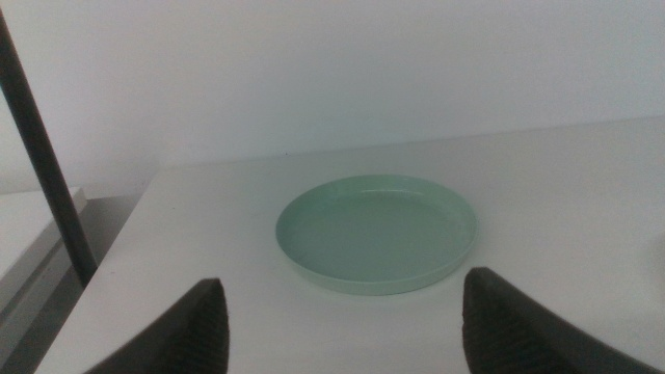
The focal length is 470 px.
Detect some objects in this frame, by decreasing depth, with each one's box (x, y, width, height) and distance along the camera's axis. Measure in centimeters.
green plate: [276, 175, 201, 120], 46.1 cm
black pole: [0, 9, 97, 278], 36.3 cm

